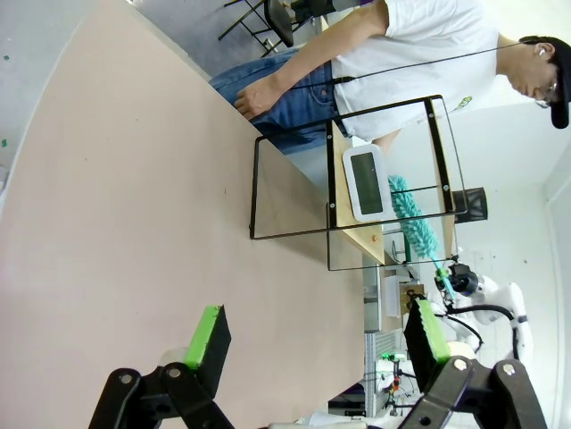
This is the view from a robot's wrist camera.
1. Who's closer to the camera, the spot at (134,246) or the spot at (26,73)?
the spot at (134,246)
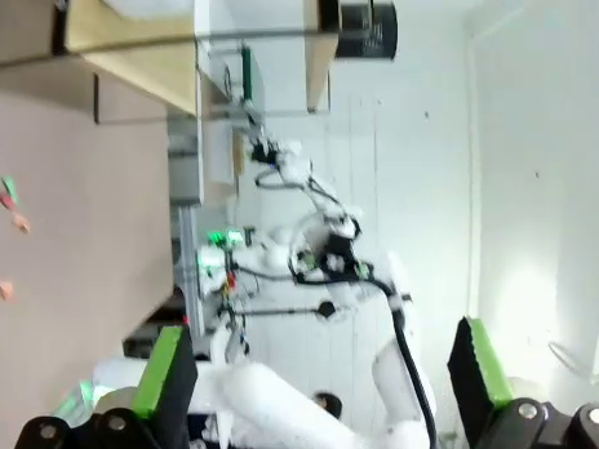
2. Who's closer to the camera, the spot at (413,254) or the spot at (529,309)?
the spot at (529,309)
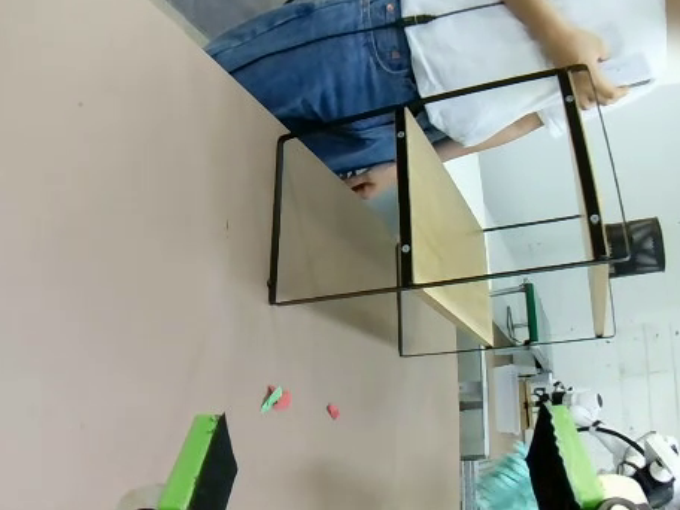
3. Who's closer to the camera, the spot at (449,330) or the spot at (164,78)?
the spot at (164,78)
